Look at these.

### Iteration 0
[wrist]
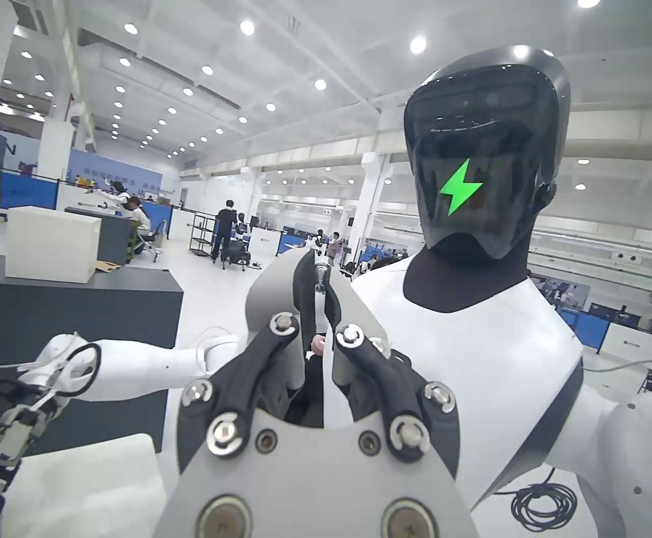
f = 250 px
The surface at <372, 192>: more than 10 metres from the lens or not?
no
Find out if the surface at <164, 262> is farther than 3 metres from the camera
yes
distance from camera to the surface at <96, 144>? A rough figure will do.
6.4 metres
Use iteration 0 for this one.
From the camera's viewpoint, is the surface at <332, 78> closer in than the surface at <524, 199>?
no

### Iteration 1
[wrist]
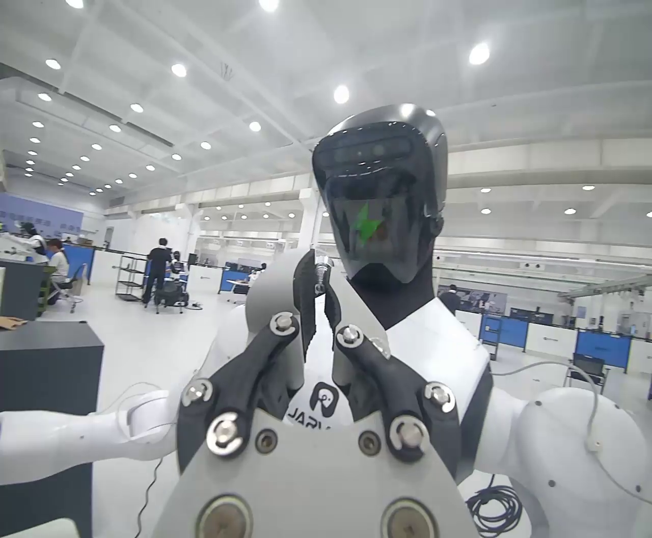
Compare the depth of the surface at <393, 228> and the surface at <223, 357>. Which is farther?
the surface at <223, 357>
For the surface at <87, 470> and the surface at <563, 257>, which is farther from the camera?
the surface at <563, 257>
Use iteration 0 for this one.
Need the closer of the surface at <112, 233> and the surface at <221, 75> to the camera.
the surface at <112, 233>
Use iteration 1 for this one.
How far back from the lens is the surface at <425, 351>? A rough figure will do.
0.3 metres

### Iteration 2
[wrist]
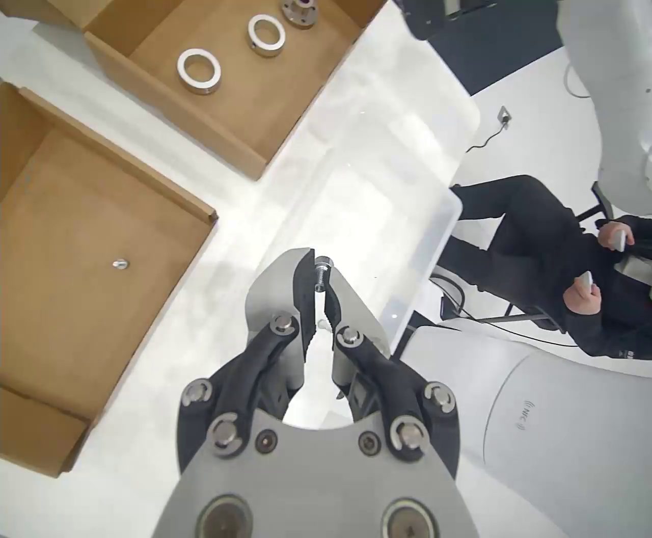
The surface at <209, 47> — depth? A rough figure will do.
0.3 metres
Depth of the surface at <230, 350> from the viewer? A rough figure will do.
0.3 metres
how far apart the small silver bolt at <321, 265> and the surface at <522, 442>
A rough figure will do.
0.4 metres
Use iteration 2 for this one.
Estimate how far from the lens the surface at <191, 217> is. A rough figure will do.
0.3 metres
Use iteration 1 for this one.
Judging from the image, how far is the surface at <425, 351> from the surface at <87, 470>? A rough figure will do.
1.4 metres
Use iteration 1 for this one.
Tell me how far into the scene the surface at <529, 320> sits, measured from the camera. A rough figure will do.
6.0 metres
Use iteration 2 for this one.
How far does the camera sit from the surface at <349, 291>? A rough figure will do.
0.1 metres
